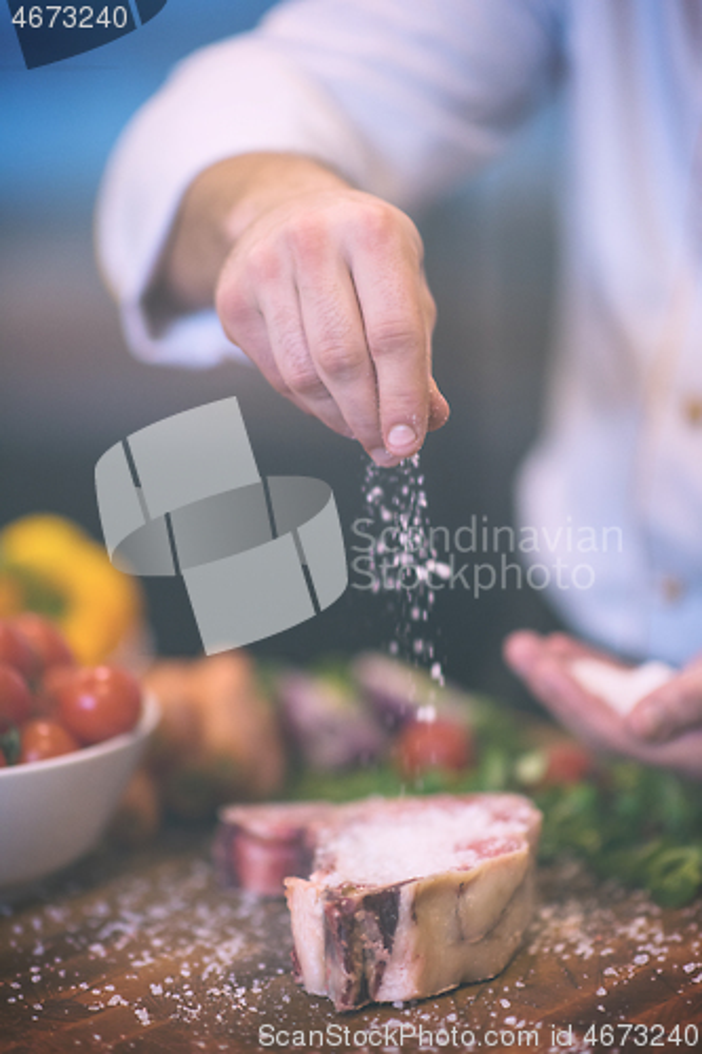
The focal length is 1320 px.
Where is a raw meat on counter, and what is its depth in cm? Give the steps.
Pixel: (393, 888)
Edge pixels: (220, 867), (532, 896)
Apparent span = sqrt((532 - 220)**2 + (896 - 867)**2) = 313 px
Real span ~ 12.8 cm
Depth = focal length * real span / apparent span = 1320 * 12.8 / 313 = 54.0 cm
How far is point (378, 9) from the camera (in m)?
0.718
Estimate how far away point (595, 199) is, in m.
0.803
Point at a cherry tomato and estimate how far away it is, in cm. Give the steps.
Pixel: (100, 703)
Edge pixels: (60, 711), (140, 694)
Apparent span = sqrt((140 - 60)**2 + (711 - 694)**2) = 82 px
Real span ~ 3.8 cm
Depth = focal length * real span / apparent span = 1320 * 3.8 / 82 = 61.2 cm
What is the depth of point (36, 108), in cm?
62.8
